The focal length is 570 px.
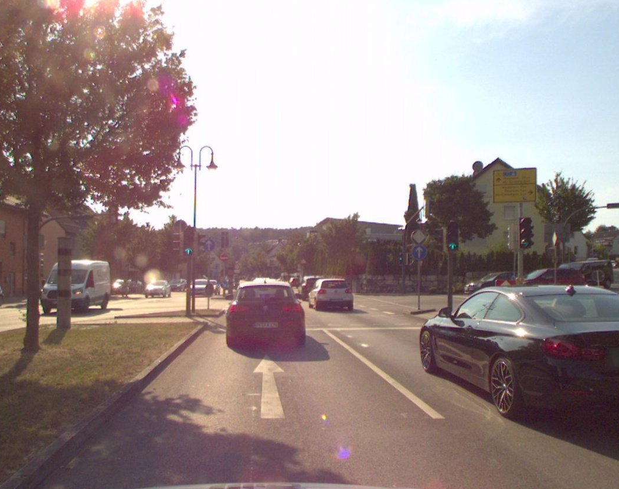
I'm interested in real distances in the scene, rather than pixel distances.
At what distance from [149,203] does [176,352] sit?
2968 mm

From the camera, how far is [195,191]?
76.7ft

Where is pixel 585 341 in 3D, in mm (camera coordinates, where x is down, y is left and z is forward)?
(857, -2401, 5335)

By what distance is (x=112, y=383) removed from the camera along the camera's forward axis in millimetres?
7255

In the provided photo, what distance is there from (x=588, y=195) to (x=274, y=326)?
1905 inches

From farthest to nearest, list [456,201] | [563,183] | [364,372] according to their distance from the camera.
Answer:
1. [563,183]
2. [456,201]
3. [364,372]

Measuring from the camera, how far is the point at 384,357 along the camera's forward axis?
35.0ft

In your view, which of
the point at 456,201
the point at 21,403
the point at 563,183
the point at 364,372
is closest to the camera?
the point at 21,403

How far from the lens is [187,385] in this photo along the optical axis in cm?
777

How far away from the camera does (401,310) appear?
25603mm

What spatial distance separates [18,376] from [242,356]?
13.9ft

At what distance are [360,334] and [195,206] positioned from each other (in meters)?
11.0

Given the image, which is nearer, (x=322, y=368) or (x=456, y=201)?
(x=322, y=368)

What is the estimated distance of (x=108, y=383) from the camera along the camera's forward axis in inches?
285

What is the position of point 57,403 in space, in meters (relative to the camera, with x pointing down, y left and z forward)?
(1.76, 2.86, 6.04)

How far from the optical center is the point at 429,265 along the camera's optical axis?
5093 cm

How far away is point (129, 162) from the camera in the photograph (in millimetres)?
9179

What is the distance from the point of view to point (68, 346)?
443 inches

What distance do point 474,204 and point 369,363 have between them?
129 feet

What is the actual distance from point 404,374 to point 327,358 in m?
2.05

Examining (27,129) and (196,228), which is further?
(196,228)

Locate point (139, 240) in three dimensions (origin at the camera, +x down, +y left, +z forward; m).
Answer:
(-0.43, 21.22, 67.69)

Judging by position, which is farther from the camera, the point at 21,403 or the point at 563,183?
the point at 563,183
